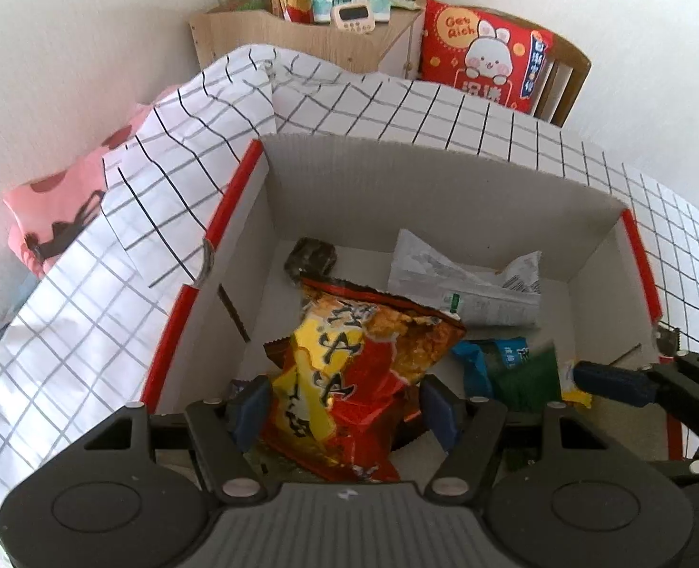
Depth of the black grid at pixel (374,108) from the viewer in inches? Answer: Somewhere near 16.6 inches.
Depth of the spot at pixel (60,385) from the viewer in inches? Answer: Somewhere near 8.2 inches.
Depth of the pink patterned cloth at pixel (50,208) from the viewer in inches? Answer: Somewhere near 12.0 inches.
